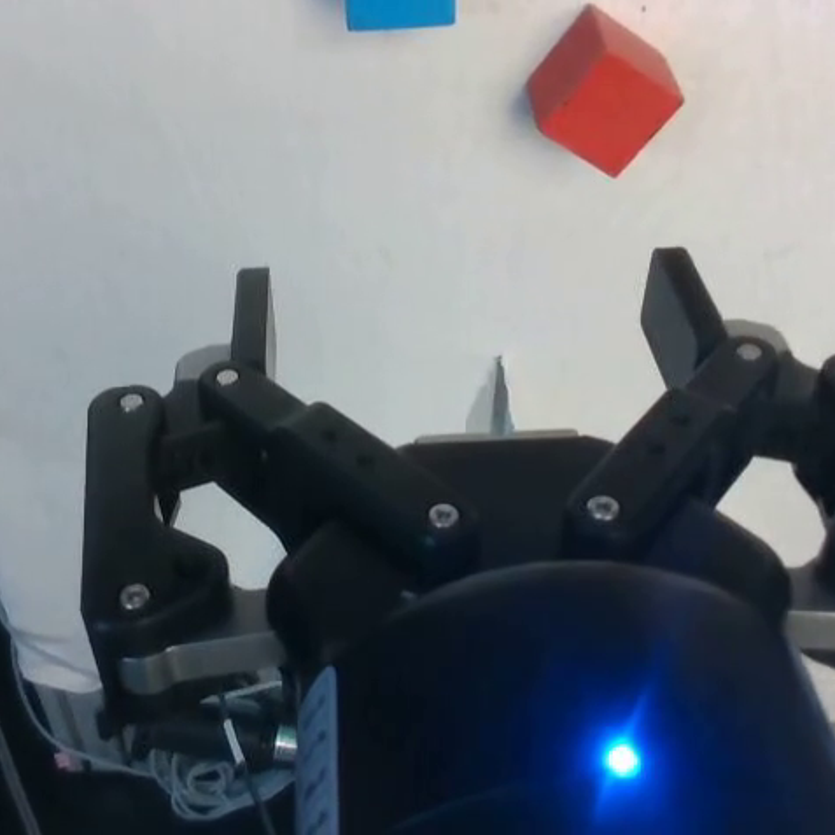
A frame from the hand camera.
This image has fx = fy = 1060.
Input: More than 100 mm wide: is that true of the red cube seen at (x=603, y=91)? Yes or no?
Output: no
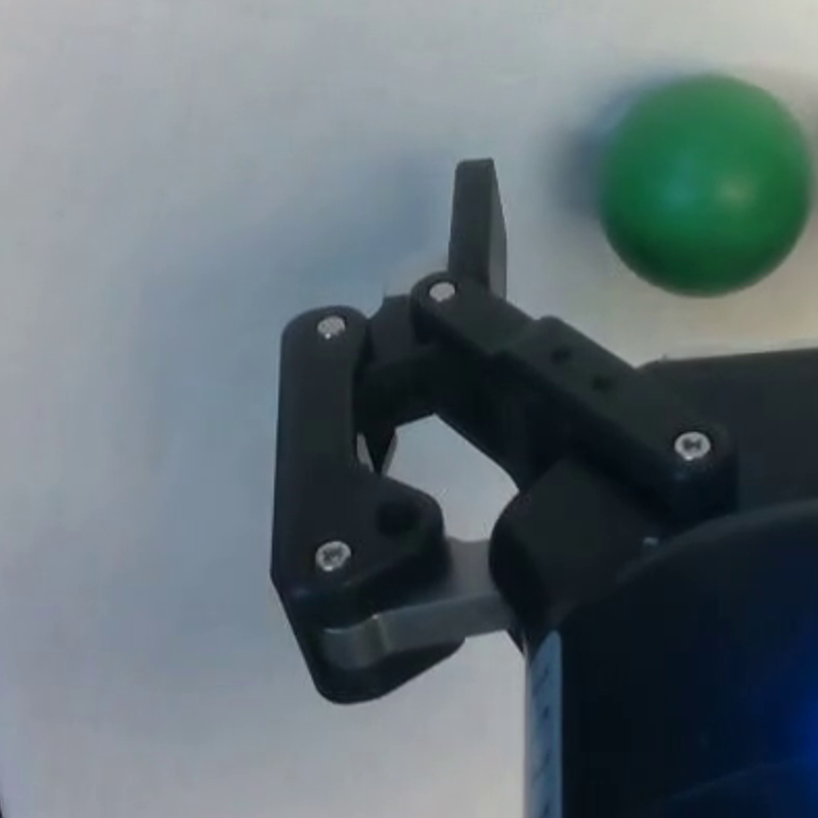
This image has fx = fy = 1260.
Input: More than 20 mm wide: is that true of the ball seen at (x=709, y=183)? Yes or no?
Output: yes
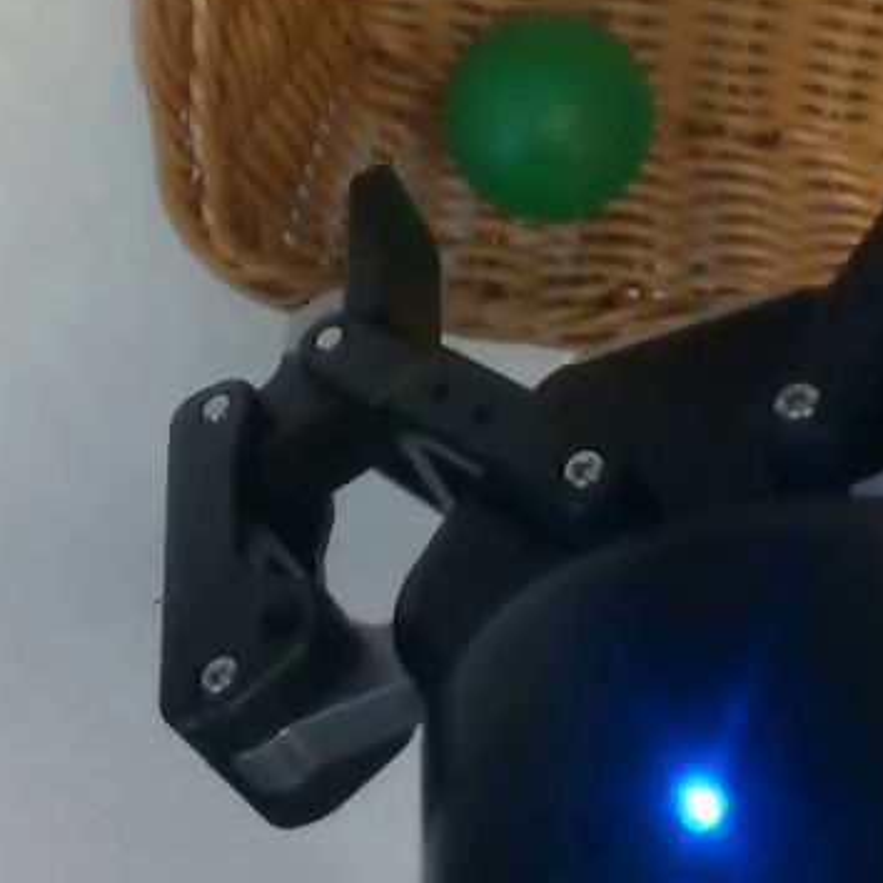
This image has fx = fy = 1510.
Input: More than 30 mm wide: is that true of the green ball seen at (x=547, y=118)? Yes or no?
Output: yes
